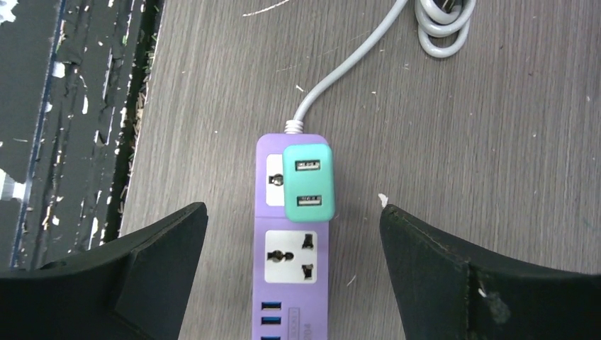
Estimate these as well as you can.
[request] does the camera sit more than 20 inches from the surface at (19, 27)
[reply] No.
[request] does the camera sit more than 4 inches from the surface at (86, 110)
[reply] Yes.
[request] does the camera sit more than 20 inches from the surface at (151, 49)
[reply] No.
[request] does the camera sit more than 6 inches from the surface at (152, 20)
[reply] Yes.
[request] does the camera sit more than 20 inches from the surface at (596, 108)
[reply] No.
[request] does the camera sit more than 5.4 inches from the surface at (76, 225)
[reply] Yes.
